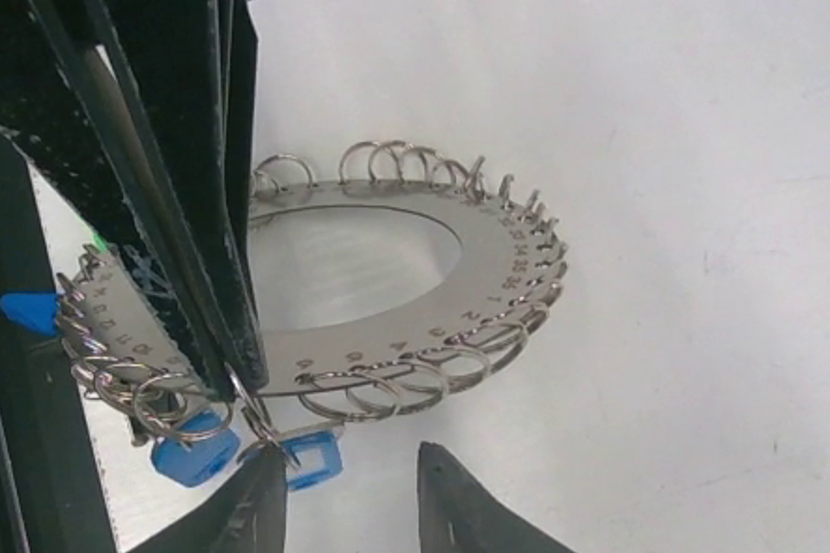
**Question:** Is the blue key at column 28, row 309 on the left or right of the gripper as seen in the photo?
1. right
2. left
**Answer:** 2.

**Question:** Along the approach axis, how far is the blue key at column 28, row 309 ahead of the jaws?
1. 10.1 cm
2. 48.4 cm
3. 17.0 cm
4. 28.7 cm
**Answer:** 1.

